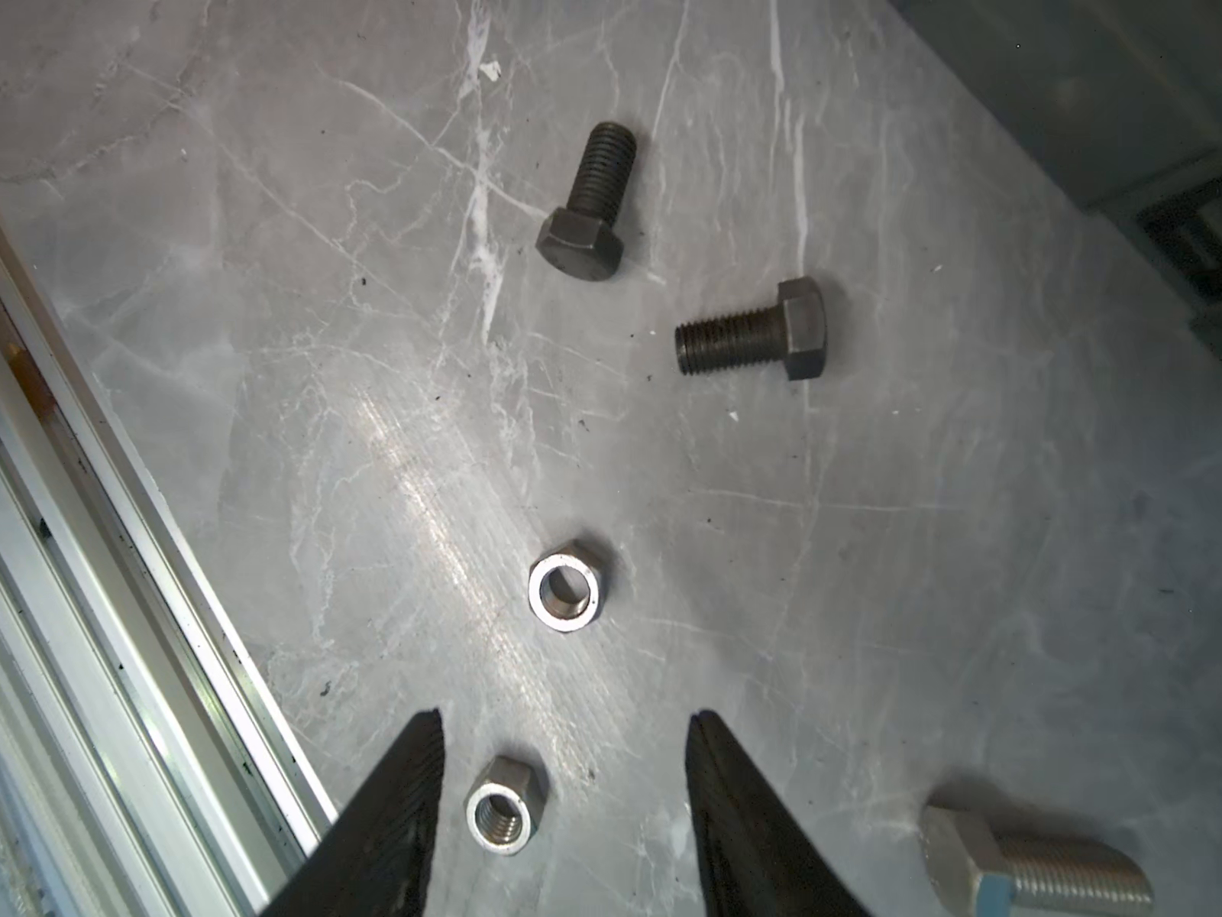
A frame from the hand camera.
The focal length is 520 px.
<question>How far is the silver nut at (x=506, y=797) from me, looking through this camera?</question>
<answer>17.7 cm</answer>
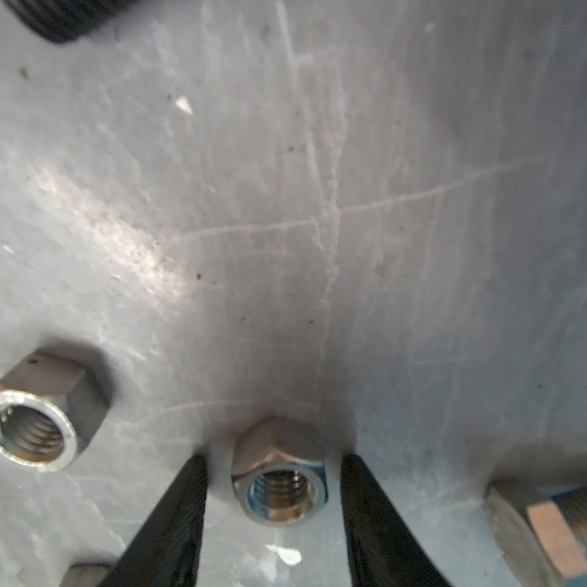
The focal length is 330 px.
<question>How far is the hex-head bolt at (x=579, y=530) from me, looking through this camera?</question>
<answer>8.6 cm</answer>
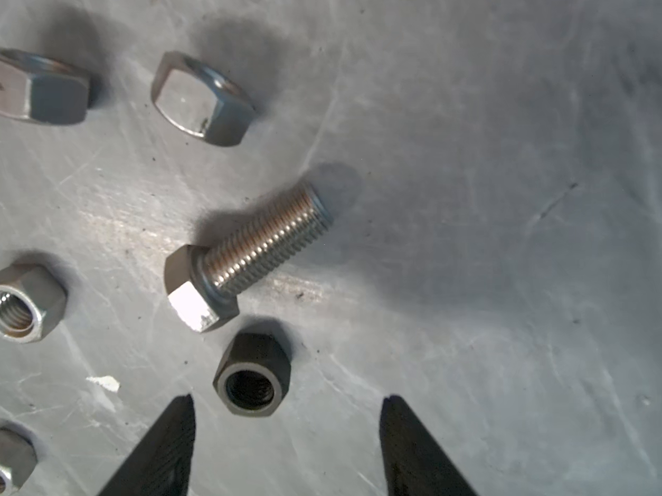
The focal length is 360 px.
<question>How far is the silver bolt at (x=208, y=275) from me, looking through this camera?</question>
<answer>10.3 cm</answer>
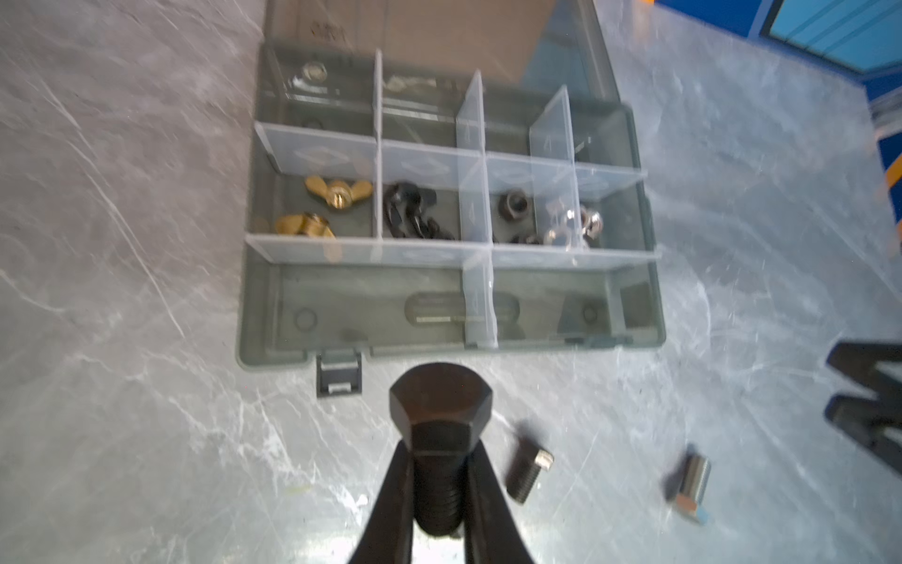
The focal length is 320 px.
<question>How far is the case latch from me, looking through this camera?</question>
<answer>19.4 cm</answer>
